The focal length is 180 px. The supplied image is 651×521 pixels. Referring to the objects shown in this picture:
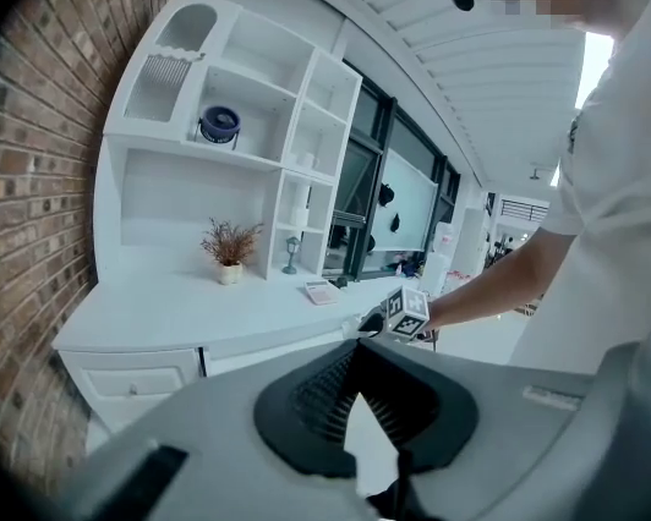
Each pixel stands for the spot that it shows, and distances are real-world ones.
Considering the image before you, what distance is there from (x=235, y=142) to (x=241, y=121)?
0.621 feet

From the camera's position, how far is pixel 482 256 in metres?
3.30

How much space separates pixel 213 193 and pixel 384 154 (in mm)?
1728

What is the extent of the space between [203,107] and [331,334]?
3.872 ft

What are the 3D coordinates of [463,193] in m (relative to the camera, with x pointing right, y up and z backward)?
(2.875, 1.410, -3.107)

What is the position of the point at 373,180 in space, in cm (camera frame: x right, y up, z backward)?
(50.5, 86.2, -182.0)

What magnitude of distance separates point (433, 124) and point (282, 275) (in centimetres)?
271.6

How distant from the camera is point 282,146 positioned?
0.73 m

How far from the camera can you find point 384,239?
7.659 feet

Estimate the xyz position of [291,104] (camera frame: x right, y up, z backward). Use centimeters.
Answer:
(-17.4, 70.7, -68.8)

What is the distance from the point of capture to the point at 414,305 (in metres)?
0.34

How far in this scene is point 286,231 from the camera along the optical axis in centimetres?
110.6

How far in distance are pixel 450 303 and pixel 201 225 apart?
104.6 centimetres

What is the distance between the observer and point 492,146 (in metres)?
2.01

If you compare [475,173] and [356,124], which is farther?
[475,173]

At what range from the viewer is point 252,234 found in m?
0.73

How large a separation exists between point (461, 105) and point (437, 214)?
185.2 centimetres

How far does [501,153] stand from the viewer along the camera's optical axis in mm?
2062

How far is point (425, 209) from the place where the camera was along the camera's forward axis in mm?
2733

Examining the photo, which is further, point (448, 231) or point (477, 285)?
point (448, 231)

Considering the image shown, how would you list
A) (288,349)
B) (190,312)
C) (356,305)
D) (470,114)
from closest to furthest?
(190,312) → (288,349) → (356,305) → (470,114)

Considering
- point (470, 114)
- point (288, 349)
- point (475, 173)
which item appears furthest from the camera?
point (475, 173)

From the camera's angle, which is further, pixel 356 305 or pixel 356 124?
pixel 356 124
